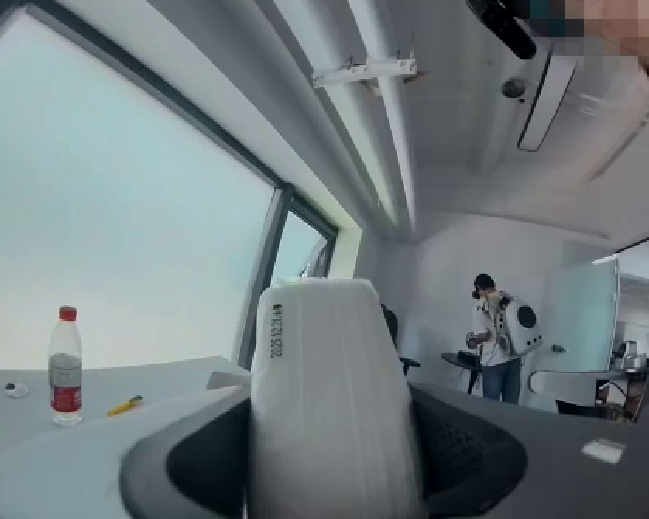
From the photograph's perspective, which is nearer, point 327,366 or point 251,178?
point 327,366

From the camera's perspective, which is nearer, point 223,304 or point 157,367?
point 157,367

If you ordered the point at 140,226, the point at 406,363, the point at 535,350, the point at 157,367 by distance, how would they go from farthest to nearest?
the point at 535,350 > the point at 406,363 > the point at 140,226 > the point at 157,367

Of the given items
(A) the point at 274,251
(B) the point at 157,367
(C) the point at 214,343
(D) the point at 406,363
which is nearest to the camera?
(B) the point at 157,367

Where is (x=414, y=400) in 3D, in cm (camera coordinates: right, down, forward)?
(3.9, 6.1, 8.7)

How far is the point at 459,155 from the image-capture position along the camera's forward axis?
2756 mm

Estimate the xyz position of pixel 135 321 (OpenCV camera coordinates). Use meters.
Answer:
(-0.820, 0.258, 0.833)

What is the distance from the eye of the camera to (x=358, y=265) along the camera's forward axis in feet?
7.477

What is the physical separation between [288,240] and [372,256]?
3.910 feet

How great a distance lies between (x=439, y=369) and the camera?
2.432 metres

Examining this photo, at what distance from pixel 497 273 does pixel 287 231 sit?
8.092ft

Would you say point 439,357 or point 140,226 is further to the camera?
point 439,357

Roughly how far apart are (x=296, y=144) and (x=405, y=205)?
1.286m

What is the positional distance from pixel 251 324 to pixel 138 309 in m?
0.684

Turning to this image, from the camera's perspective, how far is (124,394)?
1.361 ft

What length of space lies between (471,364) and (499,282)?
3.560 feet

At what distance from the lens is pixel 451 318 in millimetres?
2514

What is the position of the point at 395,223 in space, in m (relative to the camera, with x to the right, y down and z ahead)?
(0.746, -0.380, 2.384)

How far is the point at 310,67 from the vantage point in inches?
33.71

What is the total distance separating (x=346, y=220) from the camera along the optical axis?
81.01 inches

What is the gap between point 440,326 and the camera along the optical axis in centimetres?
254.4

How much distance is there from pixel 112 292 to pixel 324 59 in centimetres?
123.0

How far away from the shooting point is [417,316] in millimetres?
2677
